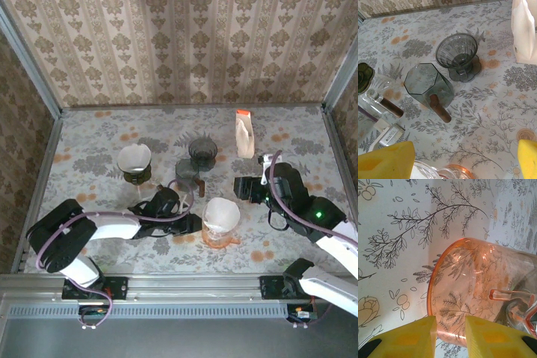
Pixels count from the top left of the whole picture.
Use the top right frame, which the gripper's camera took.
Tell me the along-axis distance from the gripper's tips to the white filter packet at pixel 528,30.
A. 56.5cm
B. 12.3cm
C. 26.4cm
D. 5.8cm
C
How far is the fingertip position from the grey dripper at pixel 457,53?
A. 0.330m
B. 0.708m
A
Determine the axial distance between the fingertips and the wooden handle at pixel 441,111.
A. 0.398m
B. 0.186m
B
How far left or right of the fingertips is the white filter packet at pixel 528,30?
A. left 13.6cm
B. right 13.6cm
B
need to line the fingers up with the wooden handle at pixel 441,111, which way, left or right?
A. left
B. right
A
